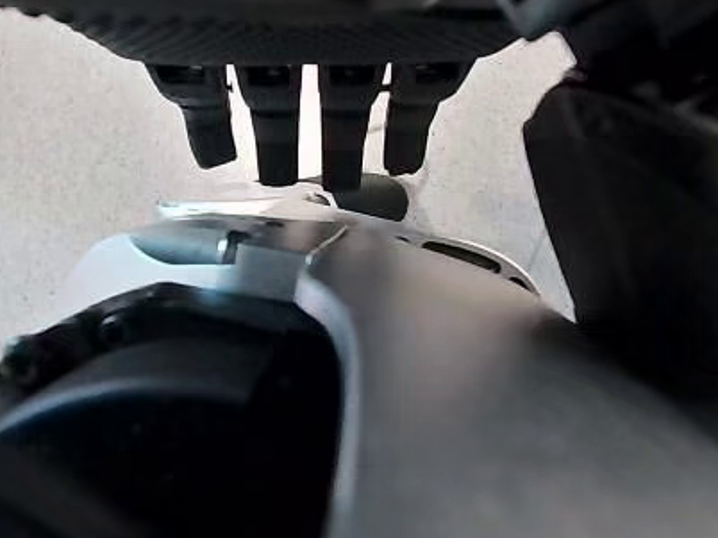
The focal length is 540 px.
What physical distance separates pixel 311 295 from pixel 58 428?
3.6 cm

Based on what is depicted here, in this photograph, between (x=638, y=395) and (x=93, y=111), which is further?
(x=93, y=111)

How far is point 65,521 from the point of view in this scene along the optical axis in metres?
0.053

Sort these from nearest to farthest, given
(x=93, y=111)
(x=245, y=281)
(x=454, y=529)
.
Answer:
(x=454, y=529)
(x=245, y=281)
(x=93, y=111)

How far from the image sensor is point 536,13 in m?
0.056

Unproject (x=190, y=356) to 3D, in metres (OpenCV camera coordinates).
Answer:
(-0.024, 0.012, 0.075)

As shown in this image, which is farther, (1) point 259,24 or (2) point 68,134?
(2) point 68,134

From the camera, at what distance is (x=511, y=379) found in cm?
6.4

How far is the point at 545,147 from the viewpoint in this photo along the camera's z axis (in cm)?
6.7

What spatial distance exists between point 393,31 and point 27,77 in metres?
0.613

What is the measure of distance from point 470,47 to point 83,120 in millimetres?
580

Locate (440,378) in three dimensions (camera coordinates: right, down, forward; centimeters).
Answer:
(0.9, 1.2, 6.2)

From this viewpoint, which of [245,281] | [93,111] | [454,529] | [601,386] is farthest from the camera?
[93,111]

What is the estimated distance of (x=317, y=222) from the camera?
112 millimetres

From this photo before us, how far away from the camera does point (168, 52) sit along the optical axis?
0.072 m

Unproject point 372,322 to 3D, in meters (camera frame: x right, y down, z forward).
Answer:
(0.002, 0.007, 0.069)

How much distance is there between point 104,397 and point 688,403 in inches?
2.81

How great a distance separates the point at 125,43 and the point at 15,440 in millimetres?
50

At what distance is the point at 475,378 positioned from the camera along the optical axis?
0.063 metres

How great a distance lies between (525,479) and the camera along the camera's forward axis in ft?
0.173

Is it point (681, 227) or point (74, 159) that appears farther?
point (74, 159)

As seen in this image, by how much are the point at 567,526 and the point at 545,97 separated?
0.045 metres

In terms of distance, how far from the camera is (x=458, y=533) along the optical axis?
0.047 m
